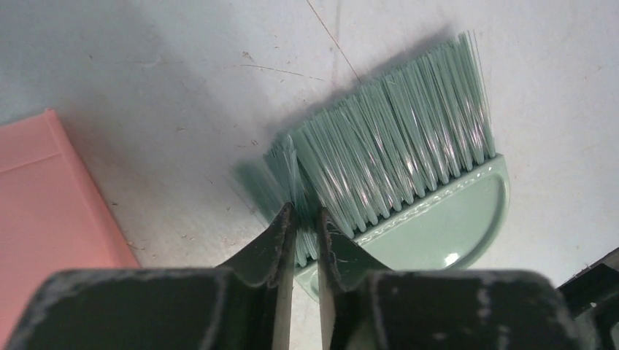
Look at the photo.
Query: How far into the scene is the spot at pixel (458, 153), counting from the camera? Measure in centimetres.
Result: 15.4 cm.
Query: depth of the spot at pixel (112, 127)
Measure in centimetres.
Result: 12.7 cm.
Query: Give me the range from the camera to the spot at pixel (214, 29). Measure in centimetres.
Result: 12.3 cm.
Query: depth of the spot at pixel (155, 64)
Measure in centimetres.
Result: 12.3 cm.
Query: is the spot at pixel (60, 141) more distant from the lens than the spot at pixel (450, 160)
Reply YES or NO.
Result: NO.
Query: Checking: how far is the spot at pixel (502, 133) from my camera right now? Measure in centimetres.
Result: 16.1 cm.
